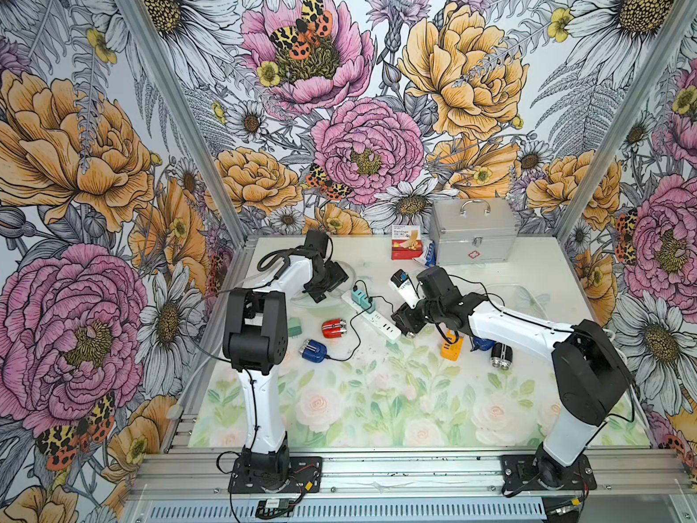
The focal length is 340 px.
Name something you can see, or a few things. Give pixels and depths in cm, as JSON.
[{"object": "aluminium front rail", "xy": [216, 475], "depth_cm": 74.9}, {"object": "red white bandage box", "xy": [406, 242], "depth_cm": 117.2}, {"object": "teal USB charger", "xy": [359, 297], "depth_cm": 98.8}]
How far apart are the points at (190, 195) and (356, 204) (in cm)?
50.0
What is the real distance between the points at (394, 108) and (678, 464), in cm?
111.6
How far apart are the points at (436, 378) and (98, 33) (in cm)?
105.6
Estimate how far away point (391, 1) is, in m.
0.741
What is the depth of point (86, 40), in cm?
62.8
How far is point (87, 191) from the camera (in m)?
0.629
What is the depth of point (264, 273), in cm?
113.6
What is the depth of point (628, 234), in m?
0.935
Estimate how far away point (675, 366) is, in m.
0.788
